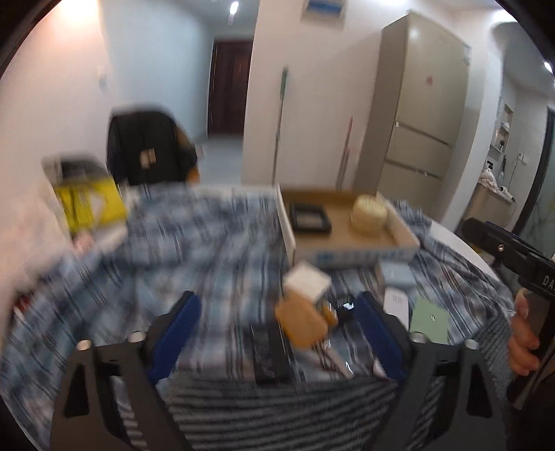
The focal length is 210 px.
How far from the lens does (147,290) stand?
0.761 feet

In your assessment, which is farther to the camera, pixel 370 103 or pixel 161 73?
pixel 161 73

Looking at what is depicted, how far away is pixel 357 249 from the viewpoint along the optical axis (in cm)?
30.2

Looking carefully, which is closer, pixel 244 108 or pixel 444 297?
pixel 444 297

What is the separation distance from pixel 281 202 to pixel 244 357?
26.4cm

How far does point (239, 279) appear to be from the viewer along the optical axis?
275 millimetres

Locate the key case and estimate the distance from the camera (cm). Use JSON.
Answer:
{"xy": [301, 324], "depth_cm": 22.0}

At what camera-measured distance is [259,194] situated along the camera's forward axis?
48.2 cm

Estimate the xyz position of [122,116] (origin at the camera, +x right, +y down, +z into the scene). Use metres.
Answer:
(-0.968, -0.739, 0.914)

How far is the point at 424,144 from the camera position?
1.020m

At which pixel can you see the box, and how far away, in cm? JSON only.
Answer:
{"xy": [399, 240], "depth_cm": 38.3}

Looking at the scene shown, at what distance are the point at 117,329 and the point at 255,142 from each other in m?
1.616

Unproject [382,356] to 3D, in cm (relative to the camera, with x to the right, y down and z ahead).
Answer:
(4.2, 4.9, 6.7)

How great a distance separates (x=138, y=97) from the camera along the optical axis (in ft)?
5.080

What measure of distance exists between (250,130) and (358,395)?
1.689 metres

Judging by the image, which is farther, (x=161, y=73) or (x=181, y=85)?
(x=181, y=85)

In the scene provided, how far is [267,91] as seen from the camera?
1.330 m

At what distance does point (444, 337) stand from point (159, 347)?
0.334 m

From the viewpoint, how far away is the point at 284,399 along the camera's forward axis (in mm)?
147
